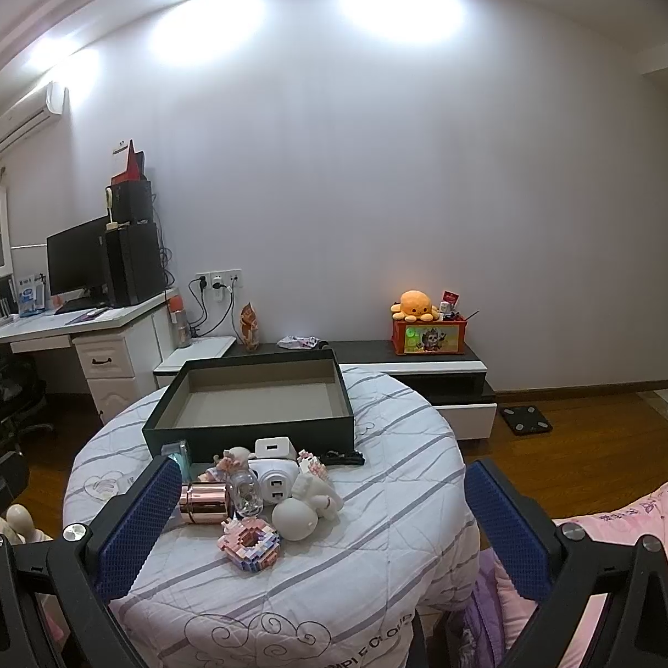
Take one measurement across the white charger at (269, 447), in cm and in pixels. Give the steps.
Actual span ≈ 4.6 cm
Endpoints: (255, 447), (294, 448)
Apparent span = √((294 − 255)² + (448 − 447)²) = 39 px
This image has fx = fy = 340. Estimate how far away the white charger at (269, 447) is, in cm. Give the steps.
Depth = focal length × actual span ÷ apparent span = 340 × 4.6 ÷ 39 = 40.1 cm
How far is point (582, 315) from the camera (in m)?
1.58
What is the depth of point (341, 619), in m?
0.23
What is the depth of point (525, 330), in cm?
165.1
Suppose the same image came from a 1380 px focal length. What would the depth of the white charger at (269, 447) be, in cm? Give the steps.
Depth = focal length × actual span ÷ apparent span = 1380 × 4.6 ÷ 39 = 162.8 cm
